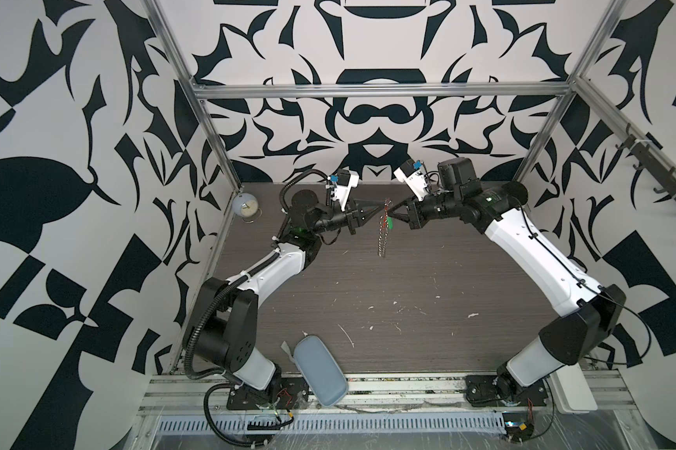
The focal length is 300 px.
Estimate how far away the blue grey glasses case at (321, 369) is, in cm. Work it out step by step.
Opposite edges: (307, 377), (335, 361)
Physical size: about 7.8 cm
Size in pixels = sqrt((335 - 307)^2 + (377 - 361)^2) = 32 px
Distance from the camera = focal length * physical size / size in pixels = 300 * 7.8 / 32 = 73.1 cm
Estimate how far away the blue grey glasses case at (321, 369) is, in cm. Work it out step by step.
Opposite edges: (303, 335), (339, 403)
Physical size: about 19.1 cm
Size in pixels = sqrt((339 - 303)^2 + (403 - 335)^2) = 77 px
Distance from the camera = focal length * physical size / size in pixels = 300 * 19.1 / 77 = 74.4 cm
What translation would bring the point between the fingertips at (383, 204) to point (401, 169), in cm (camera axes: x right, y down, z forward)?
3.5, -7.8, -7.6
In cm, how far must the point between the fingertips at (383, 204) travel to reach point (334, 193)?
13.0
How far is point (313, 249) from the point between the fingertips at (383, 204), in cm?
20.6
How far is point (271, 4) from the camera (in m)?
0.780
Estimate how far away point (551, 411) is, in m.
0.714
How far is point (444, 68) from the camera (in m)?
0.930
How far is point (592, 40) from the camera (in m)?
0.851
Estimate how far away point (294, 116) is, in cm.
103.6
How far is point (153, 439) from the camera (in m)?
0.695
